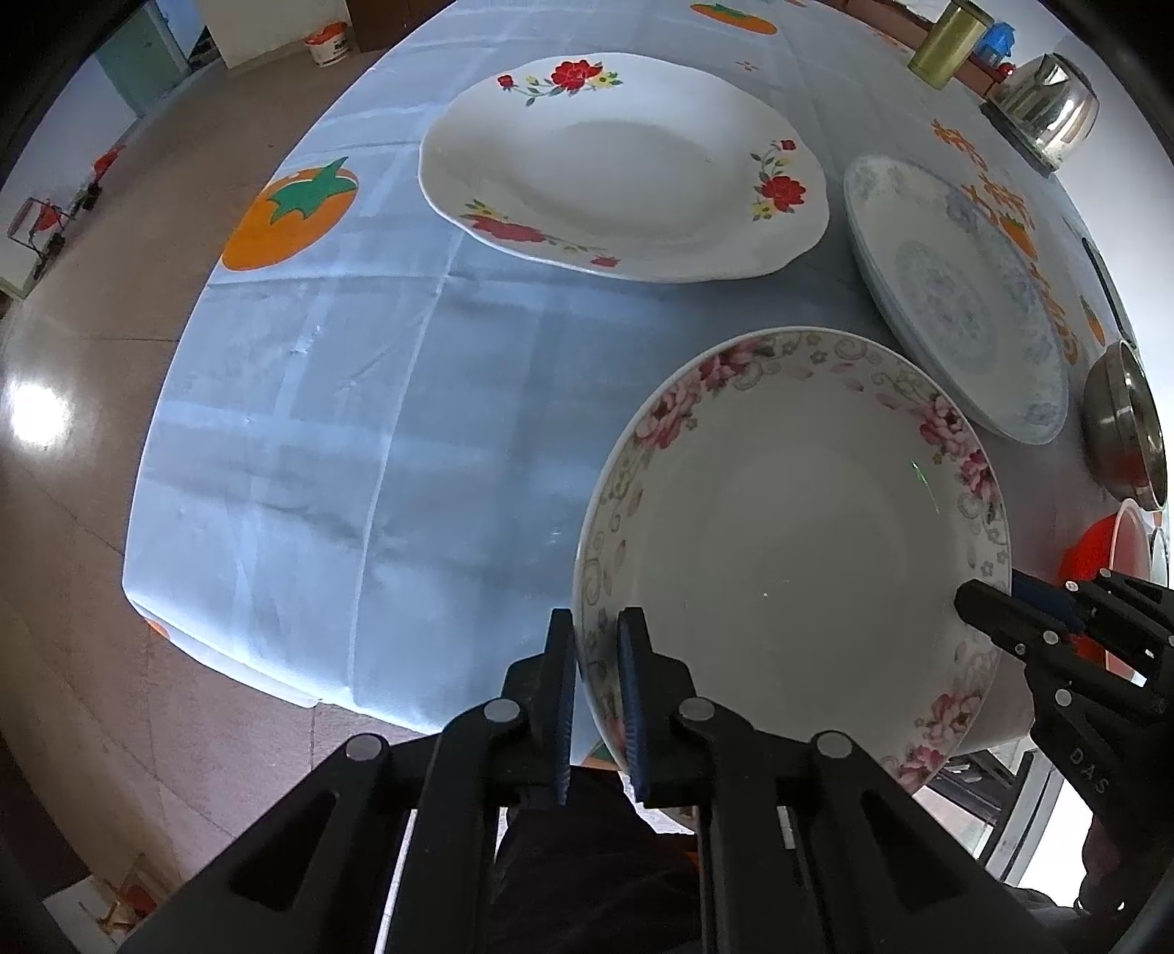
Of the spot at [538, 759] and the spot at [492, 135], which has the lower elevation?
Of the spot at [538, 759] and the spot at [492, 135], the spot at [492, 135] is lower.
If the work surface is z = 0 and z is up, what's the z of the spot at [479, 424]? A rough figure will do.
The spot at [479, 424] is 0 cm above the work surface.
